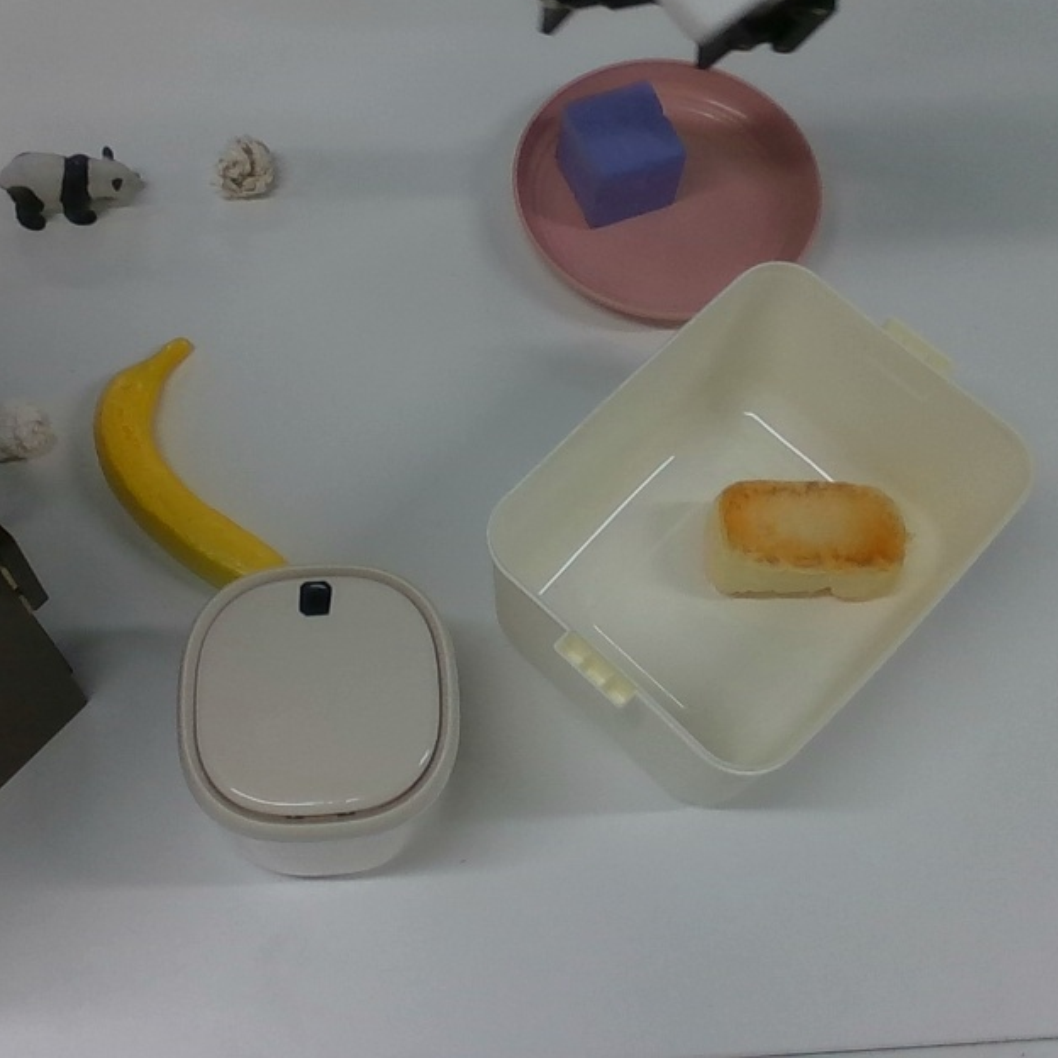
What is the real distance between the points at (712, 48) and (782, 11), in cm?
4.4
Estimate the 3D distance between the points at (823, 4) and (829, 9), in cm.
0.6
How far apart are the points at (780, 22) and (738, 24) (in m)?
0.04
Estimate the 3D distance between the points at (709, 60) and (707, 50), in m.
0.007
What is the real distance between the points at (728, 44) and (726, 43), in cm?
0.1
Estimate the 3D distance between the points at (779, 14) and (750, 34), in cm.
2.4
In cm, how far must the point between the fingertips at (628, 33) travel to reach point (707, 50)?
4.5
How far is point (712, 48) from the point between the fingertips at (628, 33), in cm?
4.7
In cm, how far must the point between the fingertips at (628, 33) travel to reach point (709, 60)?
4.7
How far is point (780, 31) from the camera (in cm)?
78.1
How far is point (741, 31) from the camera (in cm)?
76.8
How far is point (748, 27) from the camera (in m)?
0.77
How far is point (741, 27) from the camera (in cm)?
76.5
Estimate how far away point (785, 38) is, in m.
0.78
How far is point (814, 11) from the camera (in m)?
0.75
